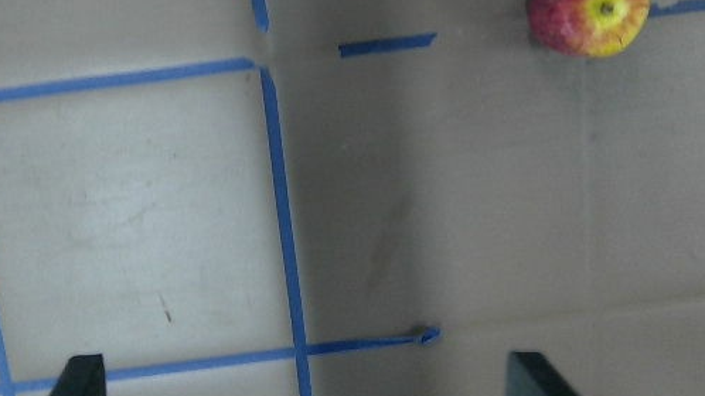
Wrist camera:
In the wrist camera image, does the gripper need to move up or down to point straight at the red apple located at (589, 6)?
up
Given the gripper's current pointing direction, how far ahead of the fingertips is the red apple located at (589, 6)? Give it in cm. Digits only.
28.4
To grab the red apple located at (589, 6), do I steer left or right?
right
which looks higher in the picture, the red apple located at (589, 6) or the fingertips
the red apple located at (589, 6)
